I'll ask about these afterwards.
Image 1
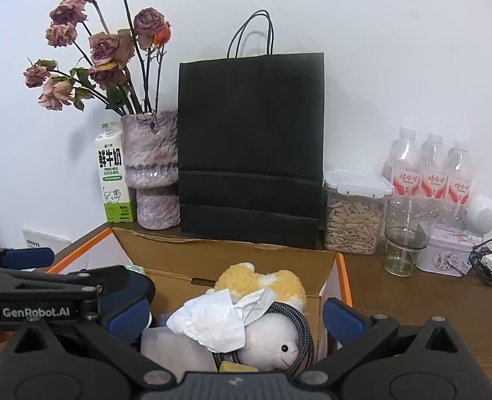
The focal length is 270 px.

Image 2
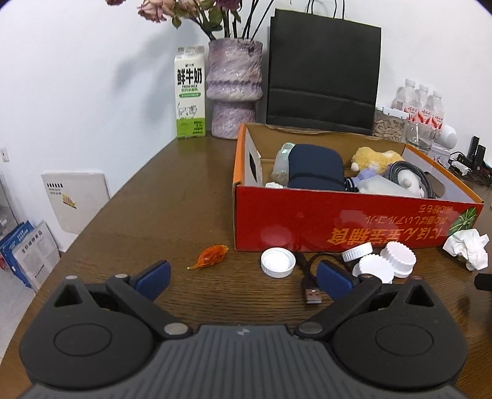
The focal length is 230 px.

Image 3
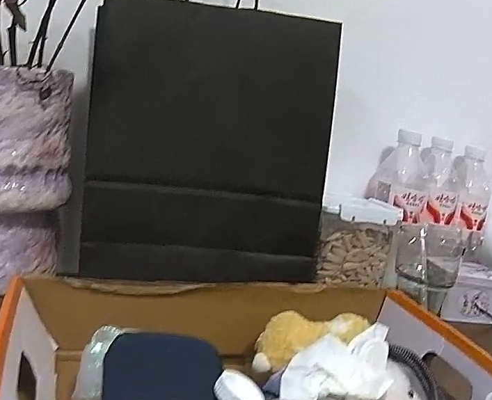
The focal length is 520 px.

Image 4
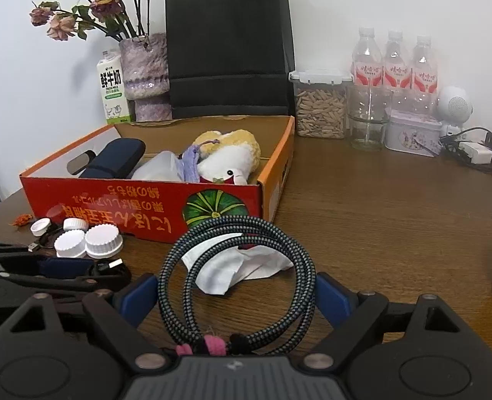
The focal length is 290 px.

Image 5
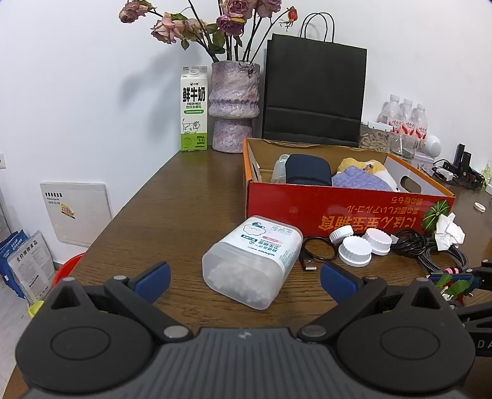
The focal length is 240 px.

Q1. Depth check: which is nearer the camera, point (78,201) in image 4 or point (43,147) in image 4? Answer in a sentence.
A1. Checking point (78,201) in image 4 against point (43,147) in image 4, the one with less depth is point (78,201) in image 4.

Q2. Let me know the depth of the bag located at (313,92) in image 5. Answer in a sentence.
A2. Relative to the camera, the bag located at (313,92) in image 5 sits at a depth of 531 millimetres.

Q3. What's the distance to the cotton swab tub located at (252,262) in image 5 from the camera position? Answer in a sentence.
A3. Relative to the camera, the cotton swab tub located at (252,262) in image 5 sits at a depth of 175 millimetres.

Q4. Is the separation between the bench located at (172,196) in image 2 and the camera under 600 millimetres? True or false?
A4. True

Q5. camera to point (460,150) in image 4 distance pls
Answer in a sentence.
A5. The distance from the camera to point (460,150) in image 4 is 431 millimetres.

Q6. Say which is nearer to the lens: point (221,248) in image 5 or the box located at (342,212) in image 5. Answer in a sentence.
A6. The nearer to the camera, of point (221,248) in image 5 and the box located at (342,212) in image 5, is point (221,248) in image 5.

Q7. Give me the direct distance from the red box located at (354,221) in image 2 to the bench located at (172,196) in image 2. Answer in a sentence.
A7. Between the red box located at (354,221) in image 2 and the bench located at (172,196) in image 2, the distance is 227 millimetres.

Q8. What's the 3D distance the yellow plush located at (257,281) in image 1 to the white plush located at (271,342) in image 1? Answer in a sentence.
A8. A string stretched from the yellow plush located at (257,281) in image 1 to the white plush located at (271,342) in image 1 would measure 76 millimetres.

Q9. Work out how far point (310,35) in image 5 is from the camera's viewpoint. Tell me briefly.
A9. Point (310,35) in image 5 is at a depth of 549 millimetres.

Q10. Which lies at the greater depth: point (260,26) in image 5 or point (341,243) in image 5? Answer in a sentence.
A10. Of point (260,26) in image 5 and point (341,243) in image 5, the more distant from the viewpoint is point (260,26) in image 5.

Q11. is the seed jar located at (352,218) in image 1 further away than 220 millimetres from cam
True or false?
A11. True

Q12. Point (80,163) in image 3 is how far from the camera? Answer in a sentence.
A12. From the lens, point (80,163) in image 3 is about 563 millimetres away.

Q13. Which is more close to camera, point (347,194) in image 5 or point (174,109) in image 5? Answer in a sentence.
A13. Looking at point (347,194) in image 5 and point (174,109) in image 5, what sits nearer the lens is point (347,194) in image 5.

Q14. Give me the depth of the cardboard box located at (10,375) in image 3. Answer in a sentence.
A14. The distance between the lens and the cardboard box located at (10,375) in image 3 is 245 millimetres.

